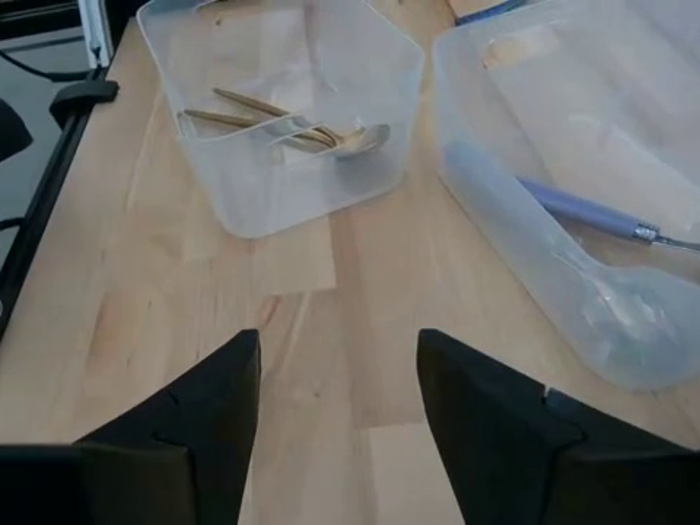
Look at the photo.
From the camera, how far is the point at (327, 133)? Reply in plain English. It's 261 mm away.
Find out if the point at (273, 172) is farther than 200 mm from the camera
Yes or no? yes
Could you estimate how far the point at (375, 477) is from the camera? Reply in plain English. It's roughly 201 mm from the lens.
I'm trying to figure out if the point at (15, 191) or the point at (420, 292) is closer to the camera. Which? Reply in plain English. the point at (420, 292)
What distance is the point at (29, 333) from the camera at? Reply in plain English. Close to 254 mm.
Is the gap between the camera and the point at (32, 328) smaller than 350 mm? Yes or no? yes
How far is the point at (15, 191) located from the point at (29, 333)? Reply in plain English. Roughly 147 mm in a straight line.
